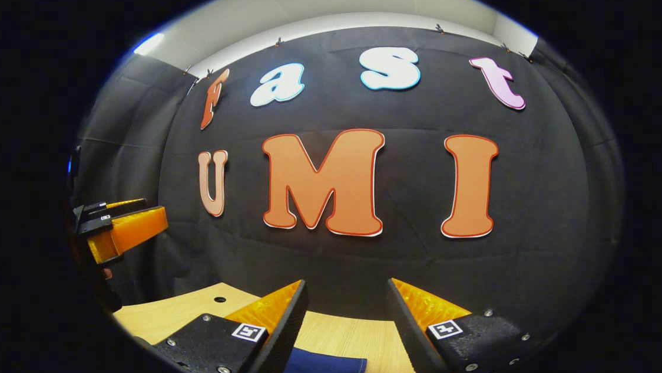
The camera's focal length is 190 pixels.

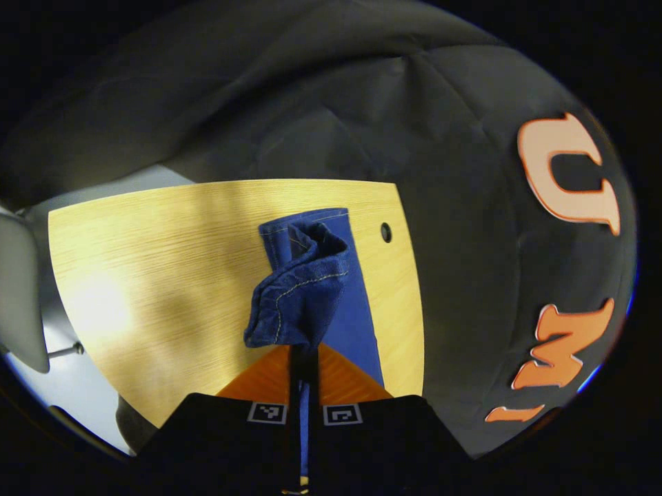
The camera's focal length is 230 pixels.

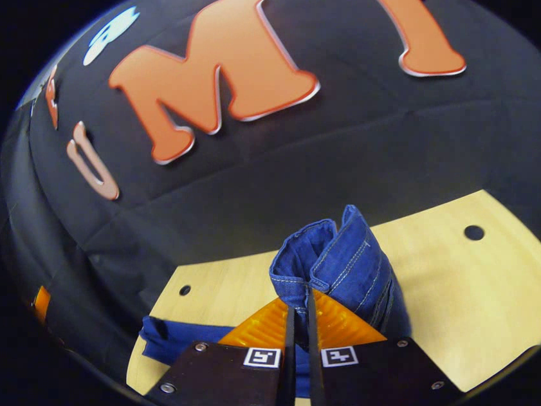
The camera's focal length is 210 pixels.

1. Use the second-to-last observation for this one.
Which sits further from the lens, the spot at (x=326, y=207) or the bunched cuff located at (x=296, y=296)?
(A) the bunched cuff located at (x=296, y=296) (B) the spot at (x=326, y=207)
(B)
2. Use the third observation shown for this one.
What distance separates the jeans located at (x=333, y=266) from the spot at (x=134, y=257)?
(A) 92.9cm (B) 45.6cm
(A)
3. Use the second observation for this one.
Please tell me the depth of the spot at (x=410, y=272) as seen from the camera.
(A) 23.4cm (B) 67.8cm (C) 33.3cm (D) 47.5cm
(B)
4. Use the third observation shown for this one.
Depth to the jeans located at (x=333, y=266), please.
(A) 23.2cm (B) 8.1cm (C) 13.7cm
(C)
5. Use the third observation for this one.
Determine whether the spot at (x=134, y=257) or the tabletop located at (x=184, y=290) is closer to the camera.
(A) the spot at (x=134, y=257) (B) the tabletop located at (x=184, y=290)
(B)
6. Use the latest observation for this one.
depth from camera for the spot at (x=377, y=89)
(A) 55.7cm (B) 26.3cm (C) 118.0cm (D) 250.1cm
(B)
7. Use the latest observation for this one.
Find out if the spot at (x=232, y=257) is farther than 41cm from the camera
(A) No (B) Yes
(B)
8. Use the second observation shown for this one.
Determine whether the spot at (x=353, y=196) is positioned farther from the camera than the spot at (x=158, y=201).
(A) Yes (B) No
(A)
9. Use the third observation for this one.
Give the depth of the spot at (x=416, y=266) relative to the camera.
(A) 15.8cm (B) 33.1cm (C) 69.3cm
(B)
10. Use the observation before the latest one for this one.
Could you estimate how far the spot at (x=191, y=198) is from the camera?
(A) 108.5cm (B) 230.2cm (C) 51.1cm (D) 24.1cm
(D)
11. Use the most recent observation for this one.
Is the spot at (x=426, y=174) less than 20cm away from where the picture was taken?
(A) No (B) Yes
(A)
